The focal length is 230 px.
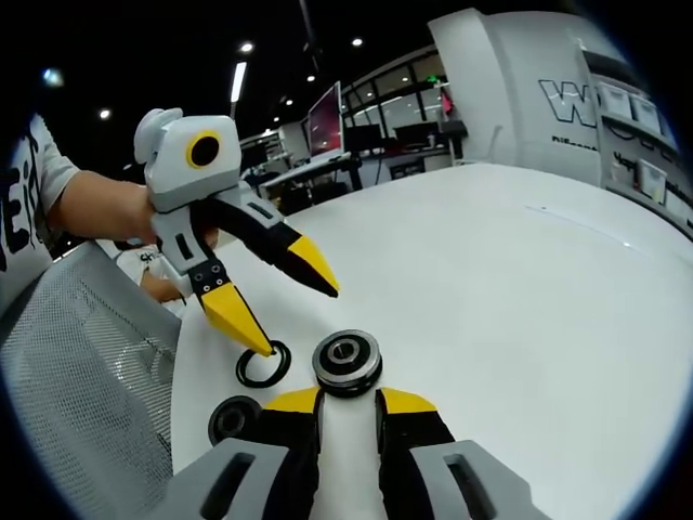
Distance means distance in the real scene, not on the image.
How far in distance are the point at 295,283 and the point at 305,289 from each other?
2.5 centimetres

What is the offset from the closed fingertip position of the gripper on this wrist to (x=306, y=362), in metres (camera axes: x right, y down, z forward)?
(-0.034, 0.000, 0.028)

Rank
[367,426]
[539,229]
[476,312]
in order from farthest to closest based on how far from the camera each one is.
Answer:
[539,229] > [476,312] > [367,426]

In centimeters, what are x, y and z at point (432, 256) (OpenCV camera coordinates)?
(9.2, -2.2, 24.0)

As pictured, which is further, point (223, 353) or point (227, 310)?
point (223, 353)

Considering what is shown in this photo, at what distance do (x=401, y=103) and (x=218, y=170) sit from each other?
12.300 ft

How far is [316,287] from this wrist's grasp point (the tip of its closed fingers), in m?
0.072

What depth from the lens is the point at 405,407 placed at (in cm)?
7.7

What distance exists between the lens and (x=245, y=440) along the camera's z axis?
0.058m

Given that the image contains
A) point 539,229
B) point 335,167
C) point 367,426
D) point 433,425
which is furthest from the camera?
point 335,167

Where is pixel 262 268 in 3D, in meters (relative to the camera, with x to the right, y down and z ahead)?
(-0.125, -0.011, 0.316)

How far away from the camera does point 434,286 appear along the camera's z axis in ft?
0.639

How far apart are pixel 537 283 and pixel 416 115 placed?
3498 mm

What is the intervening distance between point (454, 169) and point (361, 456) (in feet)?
2.982

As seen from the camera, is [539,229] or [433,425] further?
[539,229]

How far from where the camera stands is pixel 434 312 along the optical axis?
6.61 inches

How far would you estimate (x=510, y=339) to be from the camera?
0.408ft

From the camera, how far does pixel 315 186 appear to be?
2.594 metres

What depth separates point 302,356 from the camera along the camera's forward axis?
0.159 meters

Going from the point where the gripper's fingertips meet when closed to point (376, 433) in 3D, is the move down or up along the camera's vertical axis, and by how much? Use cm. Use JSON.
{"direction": "down", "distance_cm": 2.1}

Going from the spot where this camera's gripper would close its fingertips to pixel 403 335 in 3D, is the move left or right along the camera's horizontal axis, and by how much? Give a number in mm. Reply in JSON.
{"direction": "right", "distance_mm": 35}

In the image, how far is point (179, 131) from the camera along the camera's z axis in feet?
0.319

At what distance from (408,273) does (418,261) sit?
25 mm

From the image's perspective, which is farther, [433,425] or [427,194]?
[427,194]

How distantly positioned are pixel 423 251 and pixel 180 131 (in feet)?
0.850

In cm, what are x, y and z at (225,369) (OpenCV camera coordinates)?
(-10.2, 7.8, 15.9)

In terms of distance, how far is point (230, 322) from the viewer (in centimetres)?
10.9
